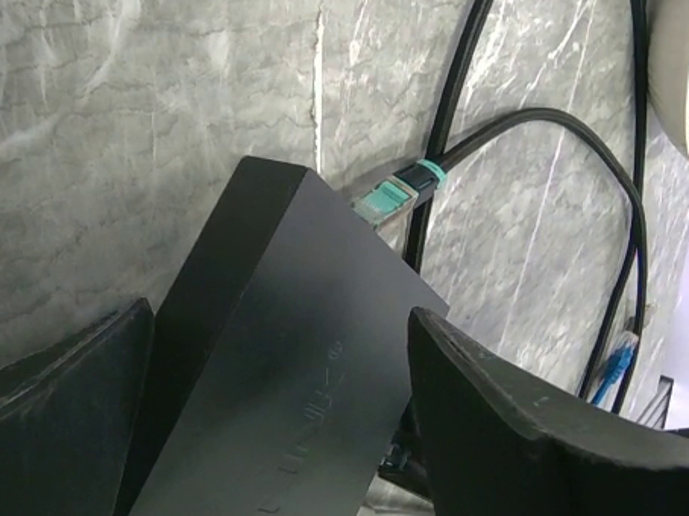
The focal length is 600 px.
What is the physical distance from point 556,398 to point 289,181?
85 mm

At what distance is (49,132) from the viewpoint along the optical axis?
122 mm

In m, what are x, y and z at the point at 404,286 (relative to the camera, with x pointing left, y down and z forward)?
(-0.019, 0.009, 0.196)

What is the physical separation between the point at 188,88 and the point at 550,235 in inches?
10.34

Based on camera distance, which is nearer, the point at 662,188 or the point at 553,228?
the point at 553,228

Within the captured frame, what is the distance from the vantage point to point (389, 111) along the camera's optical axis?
0.690ft

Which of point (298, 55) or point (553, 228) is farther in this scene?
point (553, 228)

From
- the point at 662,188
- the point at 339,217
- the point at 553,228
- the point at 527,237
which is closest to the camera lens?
the point at 339,217

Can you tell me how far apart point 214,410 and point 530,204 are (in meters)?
0.230

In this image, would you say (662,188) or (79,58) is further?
(662,188)

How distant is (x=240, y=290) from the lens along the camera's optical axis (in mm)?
142

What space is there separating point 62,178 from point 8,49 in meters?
0.028

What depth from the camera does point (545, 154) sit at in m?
0.323

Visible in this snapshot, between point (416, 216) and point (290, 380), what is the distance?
0.314ft

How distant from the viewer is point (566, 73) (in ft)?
1.047

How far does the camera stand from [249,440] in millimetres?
155

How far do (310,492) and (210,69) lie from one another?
0.127 m

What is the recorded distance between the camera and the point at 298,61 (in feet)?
0.563

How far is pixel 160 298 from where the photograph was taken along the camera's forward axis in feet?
0.505

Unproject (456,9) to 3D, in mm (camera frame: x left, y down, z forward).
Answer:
(-42, -95, 228)

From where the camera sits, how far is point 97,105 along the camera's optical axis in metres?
0.129

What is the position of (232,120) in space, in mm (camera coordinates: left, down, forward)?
(30, -37, 159)

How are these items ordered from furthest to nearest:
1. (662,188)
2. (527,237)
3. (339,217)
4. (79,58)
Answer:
1. (662,188)
2. (527,237)
3. (339,217)
4. (79,58)
